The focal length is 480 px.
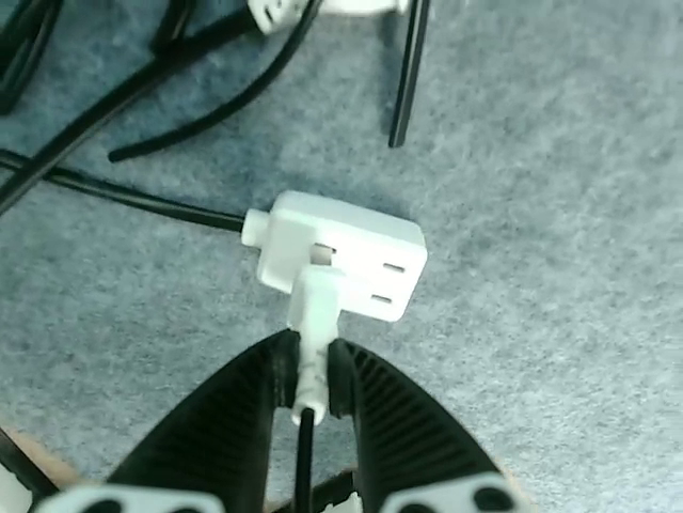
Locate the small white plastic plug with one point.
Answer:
(316, 306)

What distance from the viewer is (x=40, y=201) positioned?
11.4 centimetres

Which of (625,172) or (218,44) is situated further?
(625,172)

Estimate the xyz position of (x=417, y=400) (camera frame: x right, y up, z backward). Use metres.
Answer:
(0.013, -0.030, -0.100)

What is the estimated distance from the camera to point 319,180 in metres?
0.11

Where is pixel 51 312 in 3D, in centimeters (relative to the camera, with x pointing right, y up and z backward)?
(-8.6, -1.6, -13.8)

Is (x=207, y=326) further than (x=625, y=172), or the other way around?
(x=207, y=326)

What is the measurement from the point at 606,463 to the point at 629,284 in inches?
4.56

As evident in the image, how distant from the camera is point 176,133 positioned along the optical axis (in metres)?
0.11

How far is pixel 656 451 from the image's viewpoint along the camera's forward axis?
21.0 centimetres

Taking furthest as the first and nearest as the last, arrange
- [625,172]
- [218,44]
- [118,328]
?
1. [118,328]
2. [625,172]
3. [218,44]

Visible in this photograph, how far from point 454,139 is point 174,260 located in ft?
0.26

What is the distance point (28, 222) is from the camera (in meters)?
0.12

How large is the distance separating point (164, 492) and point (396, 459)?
0.127ft

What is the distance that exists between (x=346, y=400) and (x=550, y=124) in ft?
0.25

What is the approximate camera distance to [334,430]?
0.19 m

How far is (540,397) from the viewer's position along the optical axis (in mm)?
177

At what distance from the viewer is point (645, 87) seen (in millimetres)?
103
